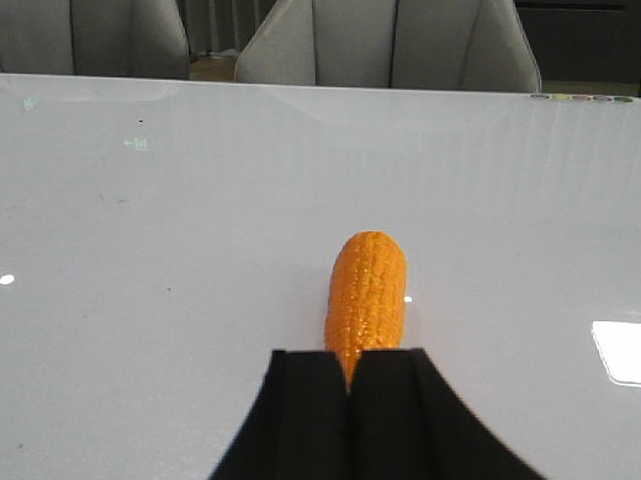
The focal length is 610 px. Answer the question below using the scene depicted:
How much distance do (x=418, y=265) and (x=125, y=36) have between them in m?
0.883

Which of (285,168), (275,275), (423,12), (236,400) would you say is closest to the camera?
(236,400)

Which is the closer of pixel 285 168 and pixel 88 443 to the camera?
pixel 88 443

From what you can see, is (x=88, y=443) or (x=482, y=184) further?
(x=482, y=184)

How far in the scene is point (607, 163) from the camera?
0.640 meters

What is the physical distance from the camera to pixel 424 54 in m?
0.997

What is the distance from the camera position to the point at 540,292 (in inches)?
17.10

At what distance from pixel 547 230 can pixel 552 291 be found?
9.1 cm

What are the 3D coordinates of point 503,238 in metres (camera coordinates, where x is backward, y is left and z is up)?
(-0.501, -0.152, 0.002)

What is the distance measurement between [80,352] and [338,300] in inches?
6.32

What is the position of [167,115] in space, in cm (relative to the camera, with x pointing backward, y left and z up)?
(-76.2, 19.1, 15.6)

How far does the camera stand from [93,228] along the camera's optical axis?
51.2 centimetres

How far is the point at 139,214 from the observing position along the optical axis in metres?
0.535

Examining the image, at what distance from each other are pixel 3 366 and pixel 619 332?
383 mm

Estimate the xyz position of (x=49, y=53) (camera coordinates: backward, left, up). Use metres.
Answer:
(-1.168, 0.510, 0.353)

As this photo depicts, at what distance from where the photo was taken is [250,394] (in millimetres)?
348

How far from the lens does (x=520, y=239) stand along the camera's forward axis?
1.636ft

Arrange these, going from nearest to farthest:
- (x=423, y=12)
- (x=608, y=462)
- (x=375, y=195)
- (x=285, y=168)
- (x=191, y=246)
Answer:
1. (x=608, y=462)
2. (x=191, y=246)
3. (x=375, y=195)
4. (x=285, y=168)
5. (x=423, y=12)

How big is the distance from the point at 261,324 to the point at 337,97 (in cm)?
50.5

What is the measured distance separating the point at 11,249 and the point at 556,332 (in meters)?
0.404

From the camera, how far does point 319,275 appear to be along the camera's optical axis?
0.453m

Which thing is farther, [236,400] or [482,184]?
[482,184]

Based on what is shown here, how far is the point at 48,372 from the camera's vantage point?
0.363 metres
